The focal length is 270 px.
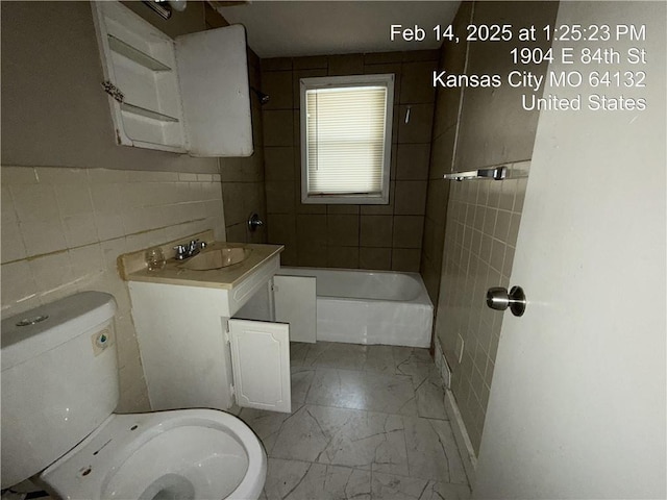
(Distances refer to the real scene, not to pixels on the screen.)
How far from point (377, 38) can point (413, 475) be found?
270 centimetres

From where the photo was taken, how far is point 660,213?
33 centimetres

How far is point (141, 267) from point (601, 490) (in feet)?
5.01

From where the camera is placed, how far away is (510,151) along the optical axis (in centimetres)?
96

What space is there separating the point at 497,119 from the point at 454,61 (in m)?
0.92

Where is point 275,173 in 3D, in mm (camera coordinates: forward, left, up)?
(2562, 556, 737)

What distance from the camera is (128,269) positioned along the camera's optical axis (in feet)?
3.72

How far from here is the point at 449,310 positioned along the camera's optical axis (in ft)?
5.28

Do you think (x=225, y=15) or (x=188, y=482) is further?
(x=225, y=15)

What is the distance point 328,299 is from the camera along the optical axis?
211cm

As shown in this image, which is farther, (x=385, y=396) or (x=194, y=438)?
(x=385, y=396)

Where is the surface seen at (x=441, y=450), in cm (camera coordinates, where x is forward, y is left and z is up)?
(130, -53, -98)

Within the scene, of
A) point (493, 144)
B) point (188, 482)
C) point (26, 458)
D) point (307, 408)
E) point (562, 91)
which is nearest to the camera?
point (562, 91)

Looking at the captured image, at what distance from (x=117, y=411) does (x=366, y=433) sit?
1.16 metres

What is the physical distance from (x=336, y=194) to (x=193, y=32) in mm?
1507

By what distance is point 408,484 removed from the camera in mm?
1156

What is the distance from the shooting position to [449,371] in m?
1.52

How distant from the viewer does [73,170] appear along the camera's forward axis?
92cm

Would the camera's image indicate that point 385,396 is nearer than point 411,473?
No

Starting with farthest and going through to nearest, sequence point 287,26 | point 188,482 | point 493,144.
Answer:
1. point 287,26
2. point 493,144
3. point 188,482

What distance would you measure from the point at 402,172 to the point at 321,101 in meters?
0.96

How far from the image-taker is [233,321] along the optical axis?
119cm

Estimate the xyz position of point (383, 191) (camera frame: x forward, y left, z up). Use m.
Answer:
(2.46, -0.46, 0.54)
